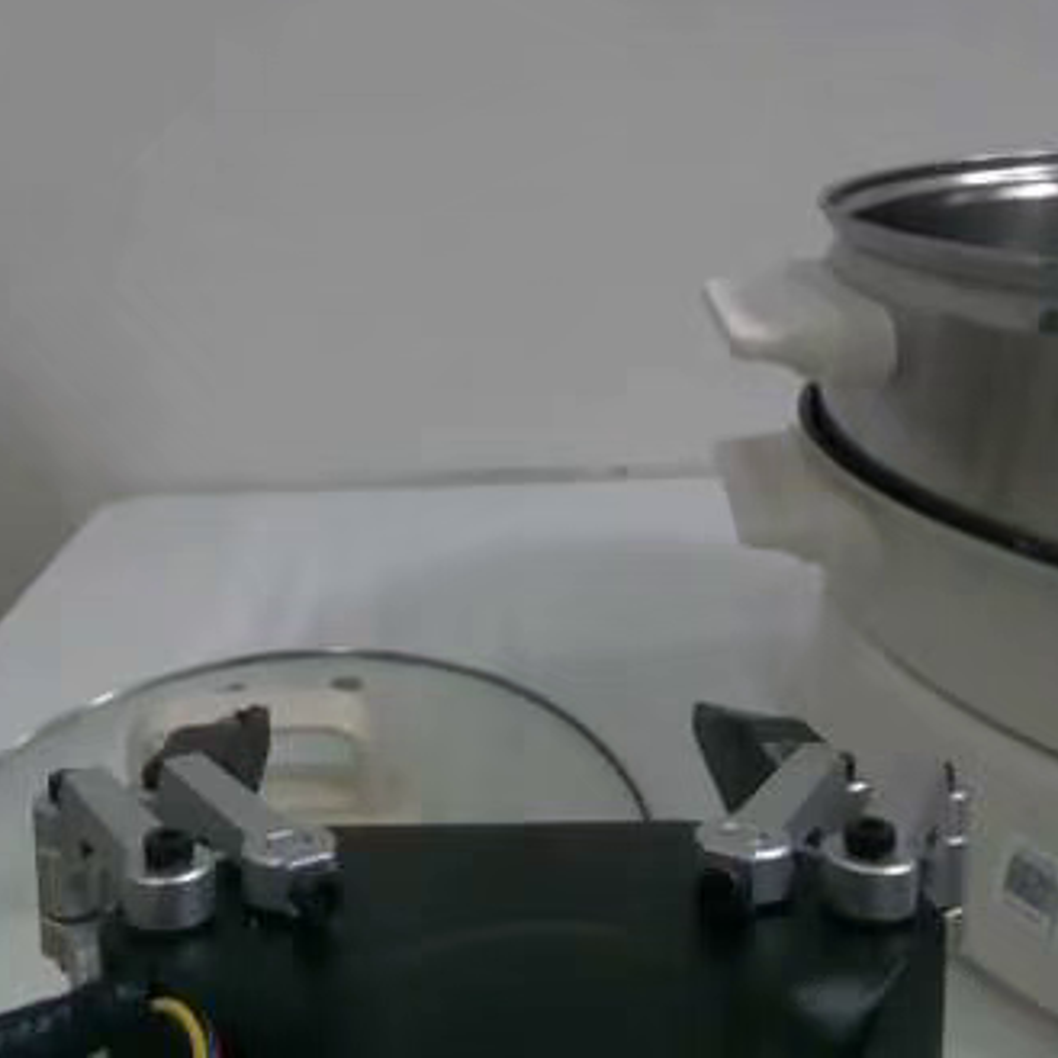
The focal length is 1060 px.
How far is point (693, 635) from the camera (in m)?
0.52
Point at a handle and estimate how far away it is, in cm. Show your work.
Position in the image: (795, 319)
Edge pixels: (718, 323), (892, 323)
Apparent size = 892 - 718 = 174 px
Physical size ≈ 4.8 cm
Distance = focal length * physical size / apparent size = 1060 * 4.8 / 174 = 29.2 cm
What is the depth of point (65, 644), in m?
0.54
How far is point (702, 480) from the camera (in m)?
0.70
